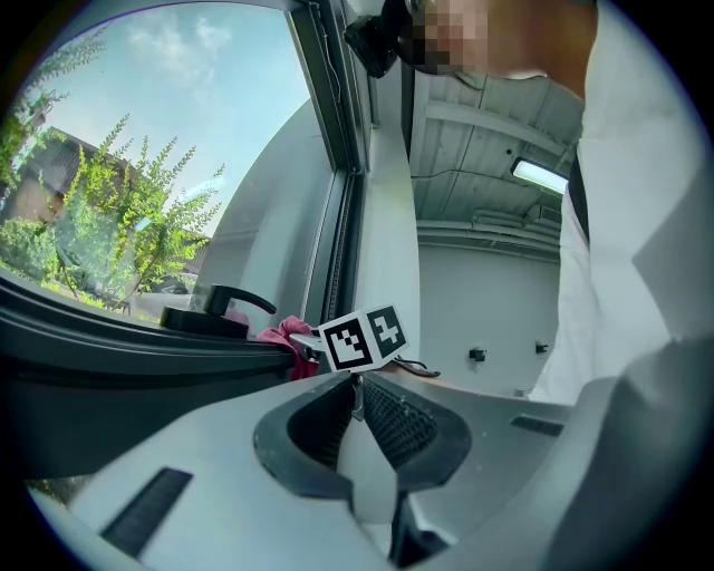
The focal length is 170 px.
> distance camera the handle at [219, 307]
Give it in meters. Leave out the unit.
0.17
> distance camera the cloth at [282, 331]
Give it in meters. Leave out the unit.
0.30
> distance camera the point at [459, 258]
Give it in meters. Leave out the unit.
2.21
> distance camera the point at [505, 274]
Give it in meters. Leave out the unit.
2.02
